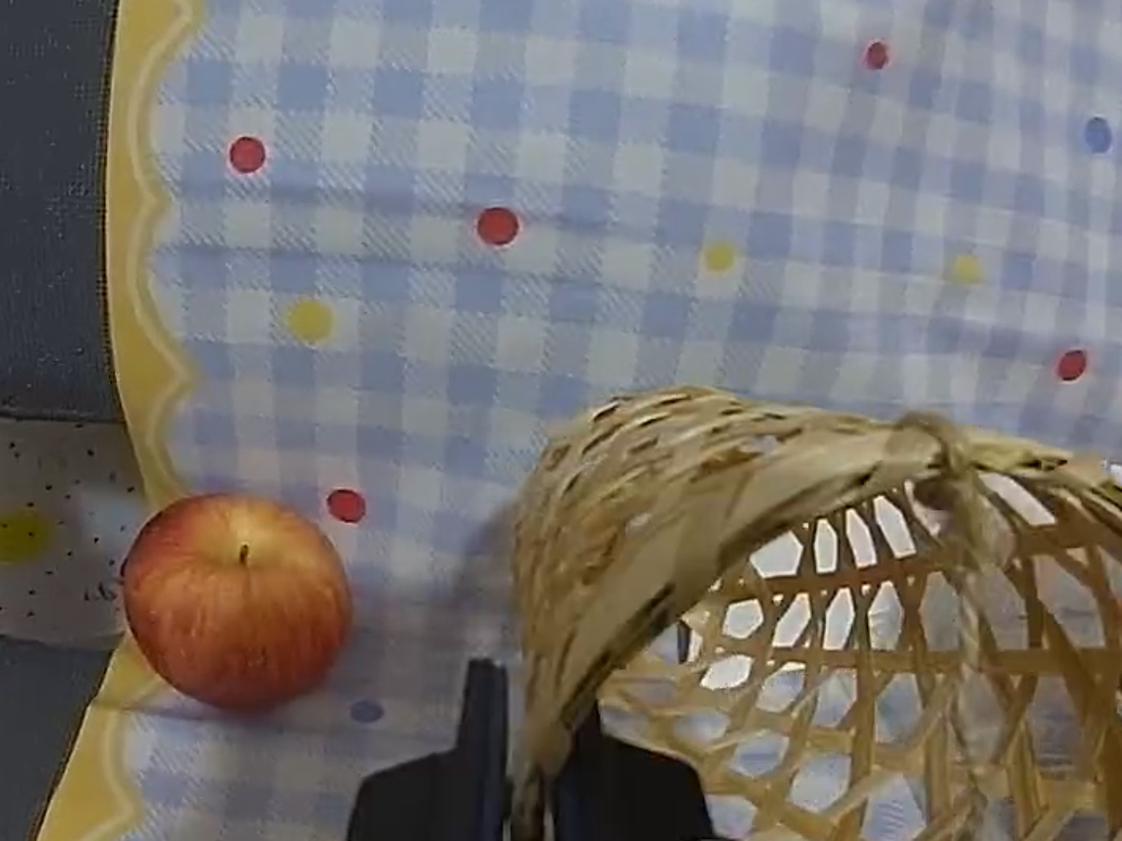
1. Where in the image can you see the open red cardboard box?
Not visible
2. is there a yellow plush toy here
No
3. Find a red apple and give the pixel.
(238, 600)
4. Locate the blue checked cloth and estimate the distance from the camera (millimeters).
(684, 101), 291 millimetres
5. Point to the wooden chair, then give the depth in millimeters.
Not in the image
